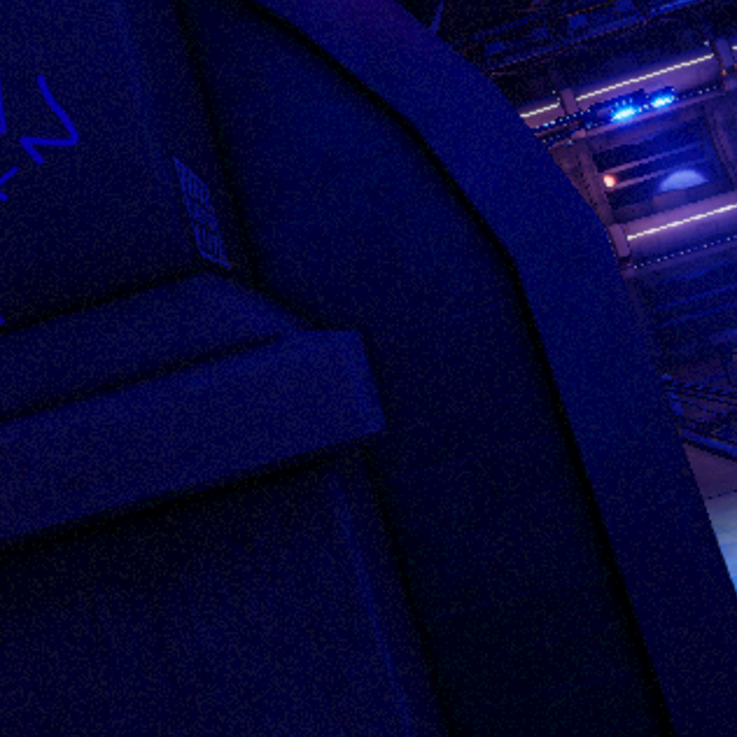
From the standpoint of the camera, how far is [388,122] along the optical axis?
6266 mm

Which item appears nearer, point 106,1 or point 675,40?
point 106,1

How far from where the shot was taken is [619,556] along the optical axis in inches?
243

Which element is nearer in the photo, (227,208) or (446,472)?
(227,208)

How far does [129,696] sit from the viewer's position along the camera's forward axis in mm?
3570

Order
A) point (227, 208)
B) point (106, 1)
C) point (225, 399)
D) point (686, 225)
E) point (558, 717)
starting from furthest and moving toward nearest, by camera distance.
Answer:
1. point (686, 225)
2. point (558, 717)
3. point (227, 208)
4. point (106, 1)
5. point (225, 399)

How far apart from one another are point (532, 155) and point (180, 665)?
456 centimetres

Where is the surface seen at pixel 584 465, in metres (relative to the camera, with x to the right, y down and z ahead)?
(1.60, 0.68, 6.13)

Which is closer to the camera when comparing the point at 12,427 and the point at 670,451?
the point at 12,427

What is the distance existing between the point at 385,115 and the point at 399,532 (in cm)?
350

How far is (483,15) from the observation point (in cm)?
2399

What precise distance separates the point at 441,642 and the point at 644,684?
5.12 ft

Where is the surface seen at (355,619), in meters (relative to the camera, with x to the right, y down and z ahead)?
(-0.08, 1.08, 3.55)

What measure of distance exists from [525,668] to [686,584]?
4.61 feet

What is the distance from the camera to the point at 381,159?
20.6 ft

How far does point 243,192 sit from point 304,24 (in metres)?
1.51

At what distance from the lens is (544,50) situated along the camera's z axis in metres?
21.3

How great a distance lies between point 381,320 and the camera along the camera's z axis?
6.37 metres

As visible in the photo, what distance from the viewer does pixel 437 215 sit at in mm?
6317

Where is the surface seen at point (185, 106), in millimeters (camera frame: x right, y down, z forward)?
(-1299, -1857, 4944)

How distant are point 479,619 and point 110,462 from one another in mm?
4135

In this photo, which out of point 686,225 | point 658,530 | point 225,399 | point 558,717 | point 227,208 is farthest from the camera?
point 686,225

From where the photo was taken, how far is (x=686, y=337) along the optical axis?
2551cm
